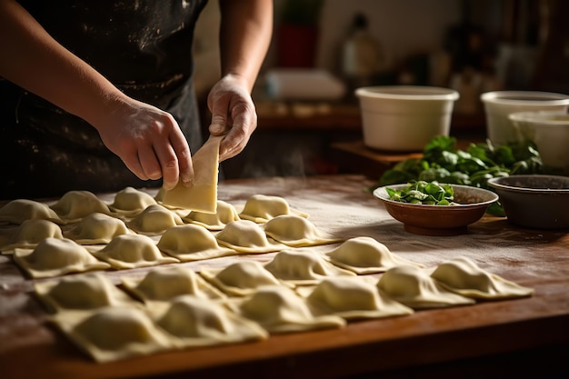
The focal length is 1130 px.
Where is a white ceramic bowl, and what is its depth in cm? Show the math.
Location: (404, 115)
Opposite edges: (362, 120), (452, 110)
Size in pixels = √((452 − 362)² + (120 − 110)²) = 91 px
Actual size ≈ 13.2 cm
Depth = focal length × actual size / size in pixels = 1130 × 13.2 / 91 = 163.9 cm
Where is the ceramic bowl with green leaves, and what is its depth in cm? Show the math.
Location: (435, 206)
Opposite edges: (374, 195), (494, 202)
Size in pixels = √((494 − 374)² + (202 − 195)²) = 120 px
Actual size ≈ 13.9 cm
Depth = focal length × actual size / size in pixels = 1130 × 13.9 / 120 = 130.9 cm
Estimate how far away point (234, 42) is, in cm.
155.6
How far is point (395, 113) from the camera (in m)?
1.643
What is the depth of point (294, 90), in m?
2.440
